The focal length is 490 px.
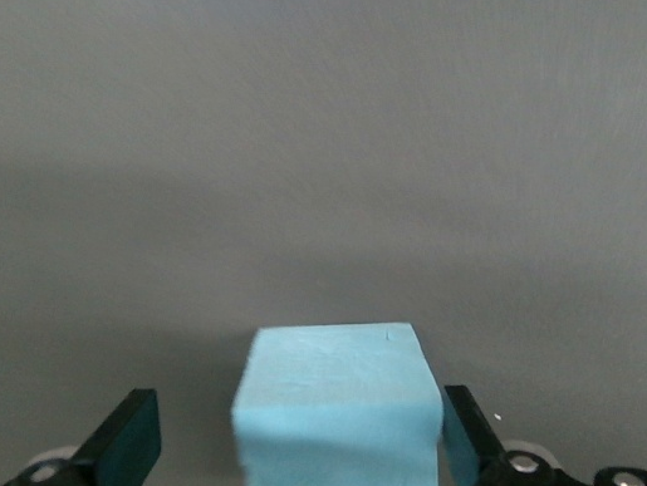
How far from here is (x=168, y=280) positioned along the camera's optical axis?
0.201m

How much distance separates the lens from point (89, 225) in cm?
19.7

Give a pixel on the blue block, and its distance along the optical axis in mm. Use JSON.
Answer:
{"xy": [339, 411], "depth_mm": 145}

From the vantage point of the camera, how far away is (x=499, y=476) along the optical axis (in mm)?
103

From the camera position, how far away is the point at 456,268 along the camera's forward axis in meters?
0.197

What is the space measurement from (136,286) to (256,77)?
0.321 ft

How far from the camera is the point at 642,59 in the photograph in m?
0.179

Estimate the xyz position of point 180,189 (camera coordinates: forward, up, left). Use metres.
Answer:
(0.193, 0.021, 0.056)

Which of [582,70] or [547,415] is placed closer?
[582,70]

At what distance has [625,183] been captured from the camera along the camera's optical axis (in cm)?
18.9

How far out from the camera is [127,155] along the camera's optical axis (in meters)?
0.191

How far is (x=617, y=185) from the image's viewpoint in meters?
0.189

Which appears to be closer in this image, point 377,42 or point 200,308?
point 377,42

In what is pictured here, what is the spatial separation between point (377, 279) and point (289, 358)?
0.049m

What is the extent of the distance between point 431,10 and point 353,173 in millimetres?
66

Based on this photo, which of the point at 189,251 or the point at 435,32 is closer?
the point at 435,32

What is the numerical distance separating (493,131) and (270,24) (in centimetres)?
9.3

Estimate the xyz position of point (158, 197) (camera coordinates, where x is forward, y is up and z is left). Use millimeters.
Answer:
(194, 18, 65)
